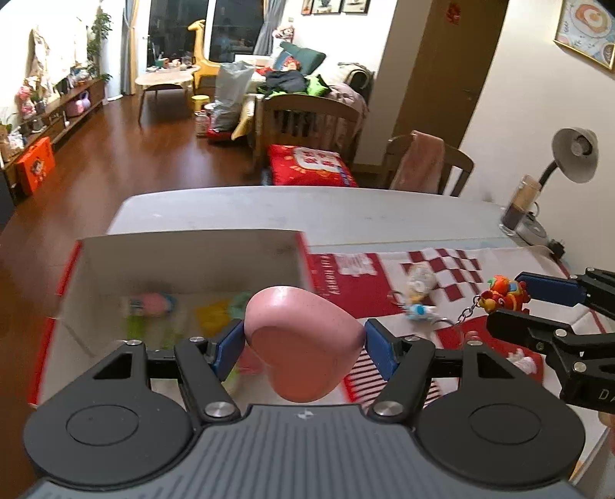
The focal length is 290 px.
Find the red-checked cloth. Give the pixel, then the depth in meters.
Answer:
[454, 269], 0.483 meters

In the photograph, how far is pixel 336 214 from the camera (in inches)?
21.88

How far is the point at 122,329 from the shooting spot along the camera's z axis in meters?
0.30

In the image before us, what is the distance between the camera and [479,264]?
1.742 ft

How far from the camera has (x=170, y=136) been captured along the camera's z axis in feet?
7.68

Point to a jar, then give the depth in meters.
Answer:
(519, 207), 0.614 meters

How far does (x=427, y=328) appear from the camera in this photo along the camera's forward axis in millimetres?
393

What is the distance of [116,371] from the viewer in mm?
71

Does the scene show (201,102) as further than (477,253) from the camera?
Yes

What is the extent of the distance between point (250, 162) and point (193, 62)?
8.594 ft

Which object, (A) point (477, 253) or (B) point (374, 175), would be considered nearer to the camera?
(A) point (477, 253)

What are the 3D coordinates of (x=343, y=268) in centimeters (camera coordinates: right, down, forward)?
(6.2, 1.9, 45.4)

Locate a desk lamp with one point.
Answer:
(573, 157)

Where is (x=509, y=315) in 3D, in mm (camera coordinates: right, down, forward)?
(103, 29, 116)

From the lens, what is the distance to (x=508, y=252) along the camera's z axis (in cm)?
58.9

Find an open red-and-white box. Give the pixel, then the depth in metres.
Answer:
[185,253], 0.319 metres

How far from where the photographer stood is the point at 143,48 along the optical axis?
3.01 meters

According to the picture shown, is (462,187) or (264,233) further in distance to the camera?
(462,187)

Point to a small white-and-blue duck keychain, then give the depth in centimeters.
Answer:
(419, 296), 42.6 centimeters

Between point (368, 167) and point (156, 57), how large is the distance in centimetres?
378.0

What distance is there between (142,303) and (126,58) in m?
4.62

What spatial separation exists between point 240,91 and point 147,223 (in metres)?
2.05
